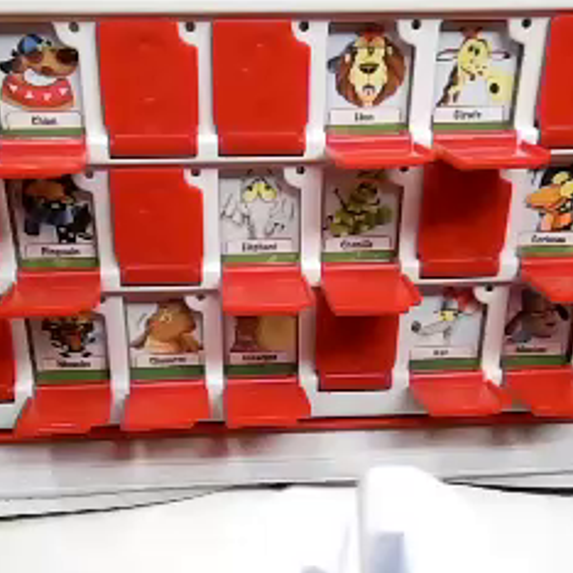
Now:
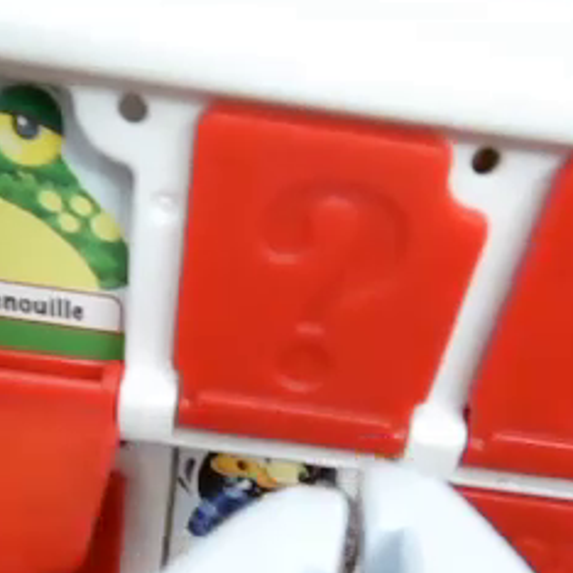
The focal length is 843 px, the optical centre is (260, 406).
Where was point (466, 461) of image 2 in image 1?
[111, 151]
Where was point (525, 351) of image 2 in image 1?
[114, 98]
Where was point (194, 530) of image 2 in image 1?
[27, 232]
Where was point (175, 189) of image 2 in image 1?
out of view
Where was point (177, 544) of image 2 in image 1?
[22, 242]
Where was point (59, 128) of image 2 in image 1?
out of view
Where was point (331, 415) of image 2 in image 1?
[56, 140]
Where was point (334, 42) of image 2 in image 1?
out of view
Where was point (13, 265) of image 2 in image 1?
out of view
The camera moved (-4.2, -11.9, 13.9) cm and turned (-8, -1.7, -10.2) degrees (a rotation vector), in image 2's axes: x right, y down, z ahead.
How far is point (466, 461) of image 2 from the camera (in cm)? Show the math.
In image 1: (111, 151)
Lens distortion: small
With the camera's turn undone = (111, 151) rotated by (8, 1.7, 10.2) degrees = (190, -4)
Disparity in y = -4 - 461 = -465 px
Pixels from centre = -4 - 406 = -410 px
Depth = (focal length * move down - pixels from centre * move ahead) / disparity = (843 * (-11.9) - (-410) * 13.9) / (-465) = (-10031.7 - (-5699)) / (-465) = -4332.7 / (-465) = 9.3 cm
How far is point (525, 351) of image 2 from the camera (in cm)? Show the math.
In image 1: (114, 98)
Lens distortion: small
With the camera's turn undone = (114, 98) rotated by (8, 1.7, 10.2) degrees = (202, -62)
Disparity in y = -62 - 351 = -413 px
Pixels from centre = -62 - 406 = -468 px
Depth = (focal length * move down - pixels from centre * move ahead) / disparity = (843 * (-11.9) - (-468) * 13.9) / (-413) = (-10031.7 - (-6505.2)) / (-413) = -3526.5 / (-413) = 8.5 cm
